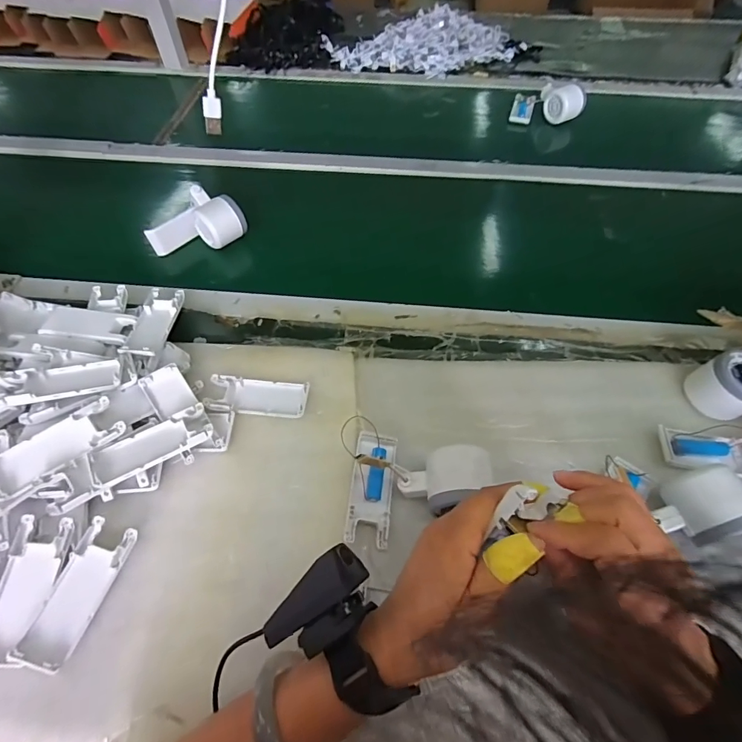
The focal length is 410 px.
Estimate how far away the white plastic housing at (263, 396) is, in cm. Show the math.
Endpoints: (210, 382), (308, 393)
Real size ≈ 10.4 cm
Size in pixels = √((308 - 210)² + (393 - 382)²) = 99 px
Distance = focal length × real size / size in pixels = 410 × 10.4 / 99 = 43.1 cm
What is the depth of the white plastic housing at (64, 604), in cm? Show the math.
Endpoints: (128, 529), (39, 671)
Real size ≈ 13.6 cm
Size in pixels = √((128 - 39)² + (671 - 529)²) = 168 px
Distance = focal length × real size / size in pixels = 410 × 13.6 / 168 = 33.2 cm
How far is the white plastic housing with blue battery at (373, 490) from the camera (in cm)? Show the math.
Endpoints: (364, 430), (352, 543)
Real size ≈ 10.6 cm
Size in pixels = √((364 - 352)² + (543 - 430)²) = 114 px
Distance = focal length × real size / size in pixels = 410 × 10.6 / 114 = 38.1 cm
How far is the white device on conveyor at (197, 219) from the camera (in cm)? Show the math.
Endpoints: (160, 257), (225, 195)
Real size ≈ 12.6 cm
Size in pixels = √((225 - 160)² + (257 - 195)²) = 90 px
Distance = focal length × real size / size in pixels = 410 × 12.6 / 90 = 57.4 cm
